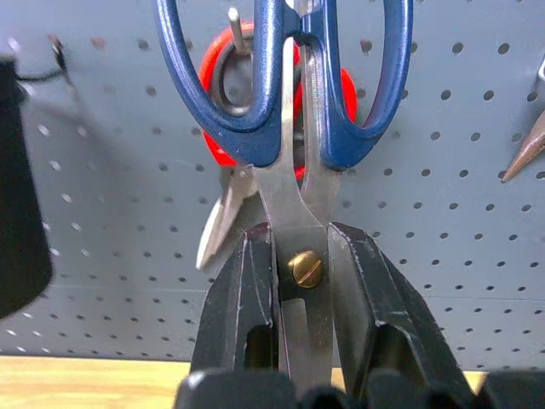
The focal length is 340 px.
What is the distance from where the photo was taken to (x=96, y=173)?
0.739ft

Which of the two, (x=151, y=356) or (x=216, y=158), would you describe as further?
(x=151, y=356)

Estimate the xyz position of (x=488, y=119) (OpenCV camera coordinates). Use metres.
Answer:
(0.127, -0.050, 0.193)

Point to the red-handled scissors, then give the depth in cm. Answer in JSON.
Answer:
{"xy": [223, 94], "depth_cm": 18.3}

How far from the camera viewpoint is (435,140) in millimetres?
200

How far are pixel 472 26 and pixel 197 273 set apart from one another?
237 millimetres

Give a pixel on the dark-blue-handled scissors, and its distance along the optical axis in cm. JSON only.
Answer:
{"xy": [281, 102], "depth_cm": 8.5}

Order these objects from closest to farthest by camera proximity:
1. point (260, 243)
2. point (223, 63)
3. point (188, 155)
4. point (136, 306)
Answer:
point (260, 243) → point (223, 63) → point (188, 155) → point (136, 306)

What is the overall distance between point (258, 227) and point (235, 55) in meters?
0.12

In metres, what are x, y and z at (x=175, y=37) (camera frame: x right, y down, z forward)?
(-0.021, -0.038, 0.074)

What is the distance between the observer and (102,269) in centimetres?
27.0

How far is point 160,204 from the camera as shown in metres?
0.23

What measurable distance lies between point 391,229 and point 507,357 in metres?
0.19

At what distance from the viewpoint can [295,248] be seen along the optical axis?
9.4 centimetres

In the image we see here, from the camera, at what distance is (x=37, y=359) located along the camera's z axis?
305 millimetres

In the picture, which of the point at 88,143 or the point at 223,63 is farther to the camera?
the point at 88,143

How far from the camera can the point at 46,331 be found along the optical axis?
31.2 cm

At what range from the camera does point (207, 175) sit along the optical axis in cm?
21.9

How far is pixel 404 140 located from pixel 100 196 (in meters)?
0.21
